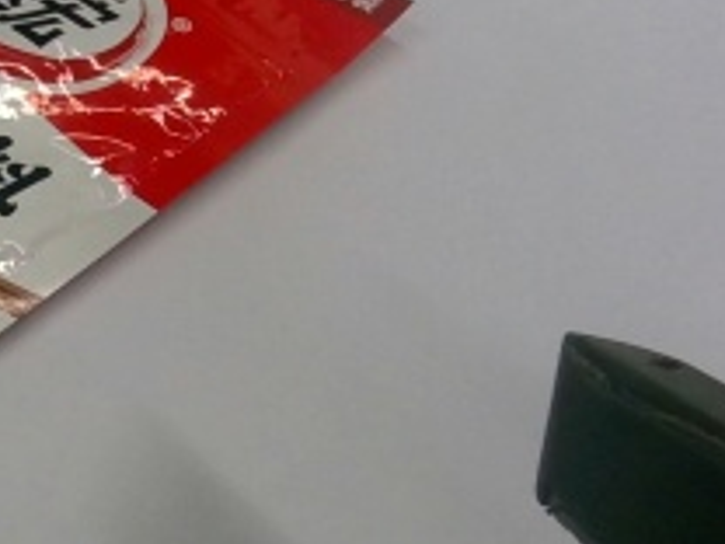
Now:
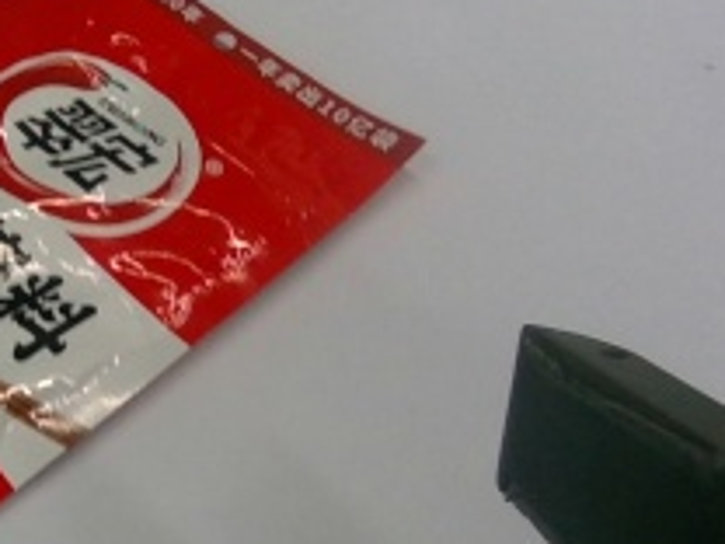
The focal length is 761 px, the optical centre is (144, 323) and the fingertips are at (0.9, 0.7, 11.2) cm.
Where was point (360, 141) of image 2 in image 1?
[341, 3]
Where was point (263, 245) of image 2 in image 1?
[236, 108]
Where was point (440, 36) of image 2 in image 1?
out of view
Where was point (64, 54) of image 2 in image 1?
out of view
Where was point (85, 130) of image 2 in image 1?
out of view
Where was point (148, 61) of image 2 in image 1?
out of view
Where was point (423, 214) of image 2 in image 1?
[409, 82]
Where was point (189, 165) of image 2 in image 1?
[155, 22]
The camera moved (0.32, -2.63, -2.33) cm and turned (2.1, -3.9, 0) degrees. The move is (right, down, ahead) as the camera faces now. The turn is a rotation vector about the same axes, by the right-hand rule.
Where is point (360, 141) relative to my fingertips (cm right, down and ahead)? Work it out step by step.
Match in image 1: (341, 3)
Lens distortion: small
With the camera's turn undone = (341, 3) rotated by (-2.1, 3.9, 0) degrees = (394, 29)
Parallax in y = 29 - 141 = -112 px
Pixels from centre = 29 - 323 = -294 px
Depth = (focal length * move down - pixels from centre * move ahead) / parallax = (761 * (-2.63) - (-294) * (-2.33)) / (-112) = (-2001.43 - 685.02) / (-112) = -2686.45 / (-112) = 24.0 cm
Right of the camera = (x - centre x) * depth / focal length = (360 - 144) * 24.0 / 761 = 6.8 cm
Down from the camera = (y - centre y) * depth / focal length = (141 - 323) * 24.0 / 761 = -5.7 cm
Offset = (right, down, depth) - fingertips = (6.8, -5.7, 24.0) - (0.9, 0.7, 11.2) = (5.9, -6.4, 12.8) cm
Between the fingers? no
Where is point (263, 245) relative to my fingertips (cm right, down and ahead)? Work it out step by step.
Match in image 1: (236, 108)
Lens distortion: small
With the camera's turn undone = (236, 108) rotated by (-2.1, 3.9, 0) degrees = (288, 136)
Parallax in y = 136 - 245 = -109 px
Pixels from centre = 136 - 323 = -187 px
Depth = (focal length * move down - pixels from centre * move ahead) / parallax = (761 * (-2.63) - (-187) * (-2.33)) / (-109) = (-2001.43 - 435.71) / (-109) = -2437.14 / (-109) = 22.4 cm
Right of the camera = (x - centre x) * depth / focal length = (263 - 144) * 22.4 / 761 = 3.5 cm
Down from the camera = (y - centre y) * depth / focal length = (245 - 323) * 22.4 / 761 = -2.3 cm
Offset = (right, down, depth) - fingertips = (3.5, -2.3, 22.4) - (0.9, 0.7, 11.2) = (2.6, -3.0, 11.2) cm
Between the fingers? no
